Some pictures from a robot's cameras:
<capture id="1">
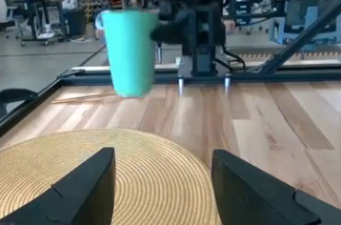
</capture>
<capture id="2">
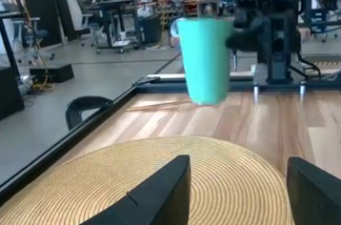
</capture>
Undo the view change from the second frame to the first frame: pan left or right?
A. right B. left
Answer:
B
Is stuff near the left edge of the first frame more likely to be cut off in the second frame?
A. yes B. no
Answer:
B
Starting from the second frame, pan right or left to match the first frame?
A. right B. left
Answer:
A
